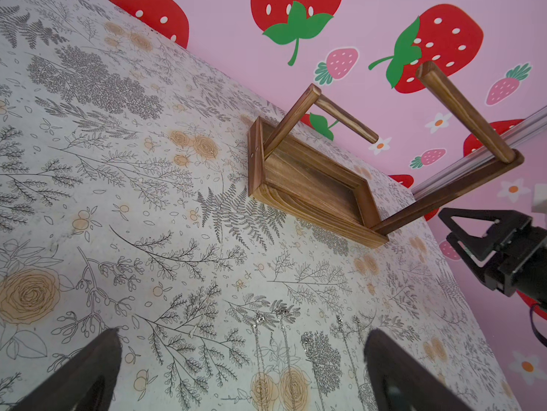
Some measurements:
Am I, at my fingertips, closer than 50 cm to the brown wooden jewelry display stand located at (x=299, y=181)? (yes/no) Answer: Yes.
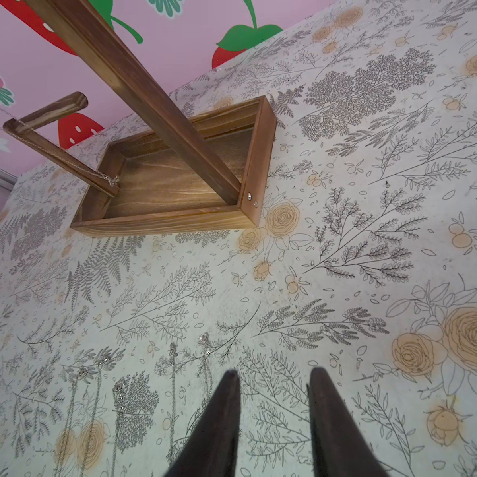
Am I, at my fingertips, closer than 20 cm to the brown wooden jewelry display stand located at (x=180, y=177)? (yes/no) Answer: No.
